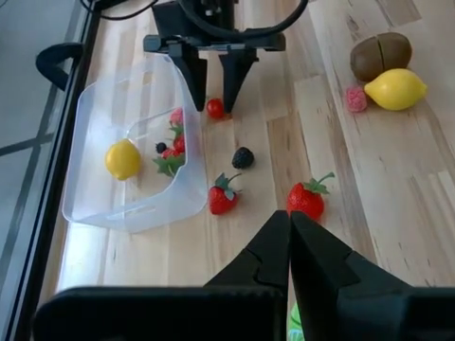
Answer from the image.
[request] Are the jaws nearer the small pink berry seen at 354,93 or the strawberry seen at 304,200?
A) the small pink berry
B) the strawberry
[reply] B) the strawberry
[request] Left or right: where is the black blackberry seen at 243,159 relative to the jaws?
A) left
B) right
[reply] A) left
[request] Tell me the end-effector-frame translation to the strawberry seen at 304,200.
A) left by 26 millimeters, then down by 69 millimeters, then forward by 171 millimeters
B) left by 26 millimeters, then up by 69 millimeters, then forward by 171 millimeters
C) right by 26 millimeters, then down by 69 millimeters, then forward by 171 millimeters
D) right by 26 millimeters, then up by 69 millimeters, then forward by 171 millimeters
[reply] C) right by 26 millimeters, then down by 69 millimeters, then forward by 171 millimeters
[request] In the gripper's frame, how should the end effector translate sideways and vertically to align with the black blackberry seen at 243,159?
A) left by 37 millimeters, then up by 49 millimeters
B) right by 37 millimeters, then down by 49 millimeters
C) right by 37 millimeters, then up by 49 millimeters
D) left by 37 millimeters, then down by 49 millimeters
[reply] D) left by 37 millimeters, then down by 49 millimeters
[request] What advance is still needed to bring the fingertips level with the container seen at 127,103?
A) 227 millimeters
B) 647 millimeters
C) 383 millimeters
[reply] C) 383 millimeters
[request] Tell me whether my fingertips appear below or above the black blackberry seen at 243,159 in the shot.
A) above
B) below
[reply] B) below
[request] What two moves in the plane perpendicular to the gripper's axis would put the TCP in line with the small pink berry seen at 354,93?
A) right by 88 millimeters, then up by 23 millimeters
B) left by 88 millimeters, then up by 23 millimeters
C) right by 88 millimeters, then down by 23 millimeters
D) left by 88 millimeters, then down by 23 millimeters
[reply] A) right by 88 millimeters, then up by 23 millimeters
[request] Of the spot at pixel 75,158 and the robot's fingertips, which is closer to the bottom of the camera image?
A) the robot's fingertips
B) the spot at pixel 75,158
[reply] A) the robot's fingertips
